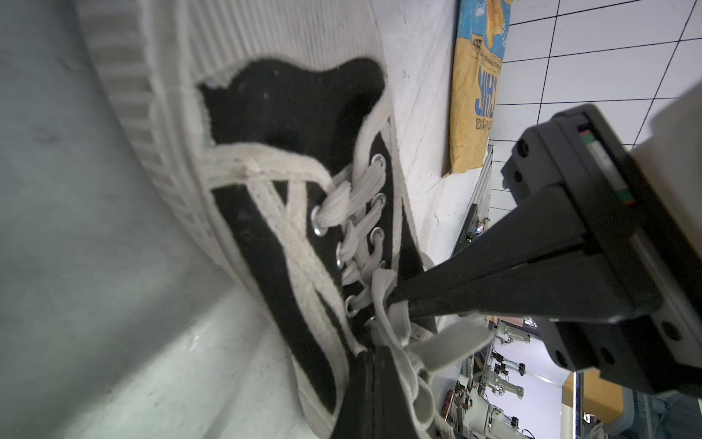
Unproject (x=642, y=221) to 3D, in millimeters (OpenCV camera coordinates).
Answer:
(93, 0, 81)

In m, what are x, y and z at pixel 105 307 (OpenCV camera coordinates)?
(-0.068, 0.021, 0.065)

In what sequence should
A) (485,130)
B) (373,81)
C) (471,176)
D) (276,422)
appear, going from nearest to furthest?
1. (373,81)
2. (276,422)
3. (485,130)
4. (471,176)

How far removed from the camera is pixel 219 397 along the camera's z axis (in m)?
0.099

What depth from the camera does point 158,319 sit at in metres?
0.076

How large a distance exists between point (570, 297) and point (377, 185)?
0.075 m

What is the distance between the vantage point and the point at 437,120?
0.258 metres

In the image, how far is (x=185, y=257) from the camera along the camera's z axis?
0.258ft

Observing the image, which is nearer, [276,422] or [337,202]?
[337,202]

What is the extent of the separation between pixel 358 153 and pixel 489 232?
58mm

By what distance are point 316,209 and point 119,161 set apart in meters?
0.050

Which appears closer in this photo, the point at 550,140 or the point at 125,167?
the point at 125,167

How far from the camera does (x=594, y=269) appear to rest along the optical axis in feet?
0.264

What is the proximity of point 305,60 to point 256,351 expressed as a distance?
11.0 centimetres

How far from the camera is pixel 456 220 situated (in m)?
0.416

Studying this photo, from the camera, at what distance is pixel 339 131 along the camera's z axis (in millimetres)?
83

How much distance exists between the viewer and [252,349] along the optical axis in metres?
0.108

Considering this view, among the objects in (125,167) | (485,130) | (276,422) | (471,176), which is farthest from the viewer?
(471,176)

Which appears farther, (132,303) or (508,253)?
(508,253)

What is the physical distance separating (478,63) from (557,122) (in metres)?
0.239

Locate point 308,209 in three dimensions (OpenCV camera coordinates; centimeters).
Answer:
(-1.4, -0.3, 6.6)

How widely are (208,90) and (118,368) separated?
3.03 inches

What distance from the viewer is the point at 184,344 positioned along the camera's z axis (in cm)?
8.4
